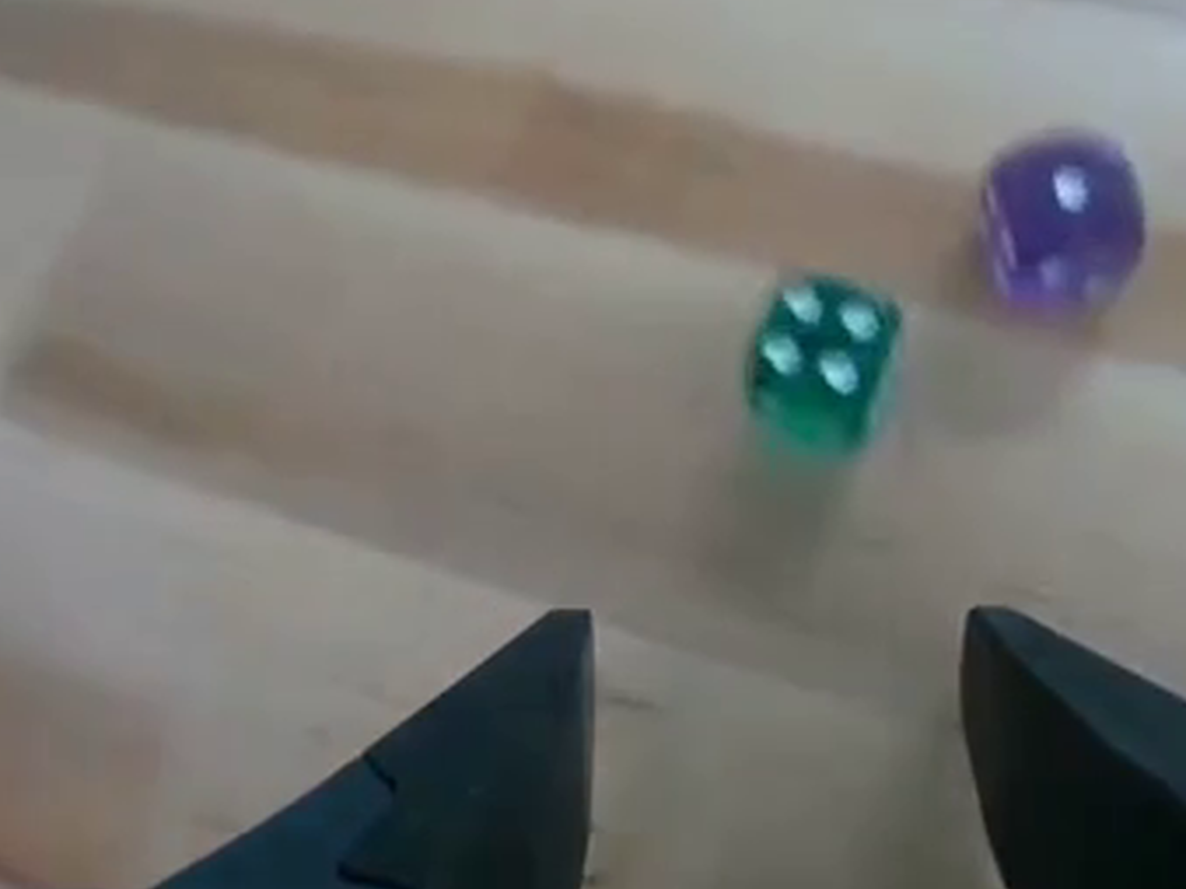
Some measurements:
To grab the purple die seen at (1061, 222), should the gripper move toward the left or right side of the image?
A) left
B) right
B) right
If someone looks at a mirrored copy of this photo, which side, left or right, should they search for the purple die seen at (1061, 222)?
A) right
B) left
B) left
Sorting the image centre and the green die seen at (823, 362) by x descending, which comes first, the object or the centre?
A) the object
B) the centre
A) the object
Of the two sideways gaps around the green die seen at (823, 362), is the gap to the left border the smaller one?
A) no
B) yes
A) no
